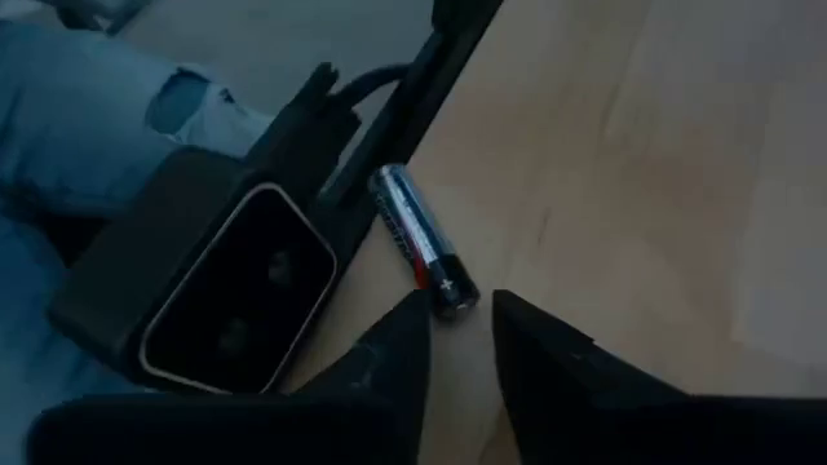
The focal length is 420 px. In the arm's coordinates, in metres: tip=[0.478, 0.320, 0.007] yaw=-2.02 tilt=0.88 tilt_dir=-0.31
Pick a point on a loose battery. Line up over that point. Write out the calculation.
Loose battery: pixel (423, 242)
Going straight down, the gripper lands at: (458, 312)
Gap right in the image: about -0.009 m
Gap up in the image: about 0.020 m
Image right, in the arm's axes = (cos(yaw), sin(yaw)) = (cos(-2.02), sin(-2.02)) = (-0.434, -0.901)
Image up, in the arm's axes = (-sin(yaw), cos(yaw)) = (0.901, -0.434)
Move = gap right * image right + gap up * image up = -0.009 * (-0.434, -0.901) + 0.020 * (0.901, -0.434) = (0.022, -0.001) m
New position = tip + move = (0.478, 0.320) + (0.022, -0.001) = (0.500, 0.319) m
Length of the move = sqrt(0.022^2 + (-0.001)^2) = 0.022 m
Already lined up (within 0.02 m)? 0.022 >= 0.02, so no
